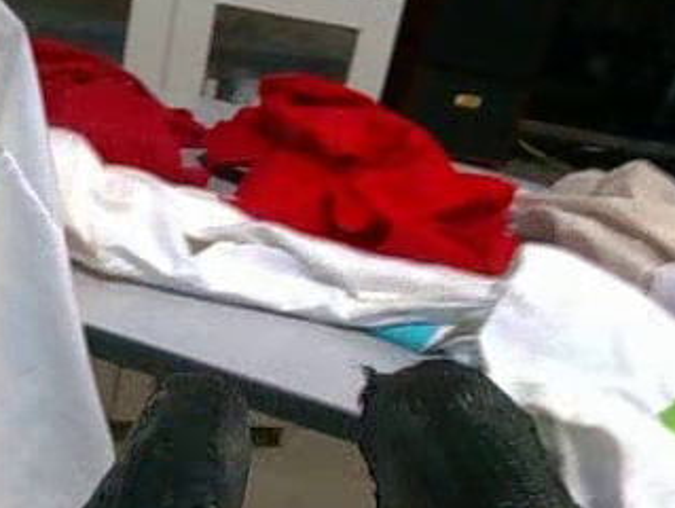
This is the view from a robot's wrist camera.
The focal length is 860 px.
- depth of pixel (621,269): 59.3 centimeters
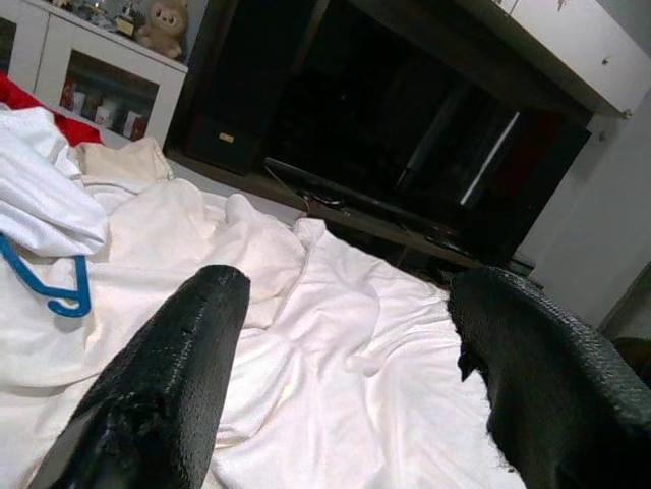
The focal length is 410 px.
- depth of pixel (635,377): 6.1 centimeters
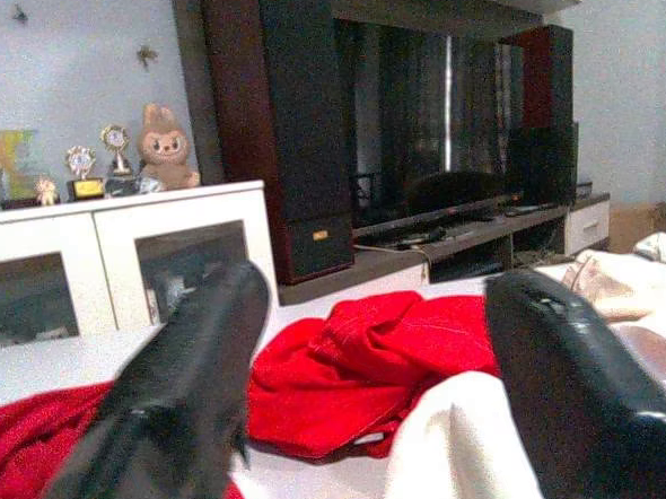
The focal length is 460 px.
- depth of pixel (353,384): 32.1 centimeters
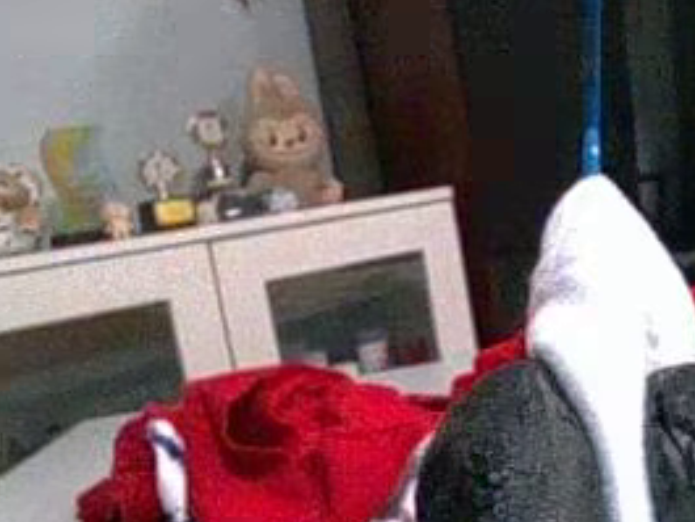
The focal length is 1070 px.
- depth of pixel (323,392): 75.3 centimeters
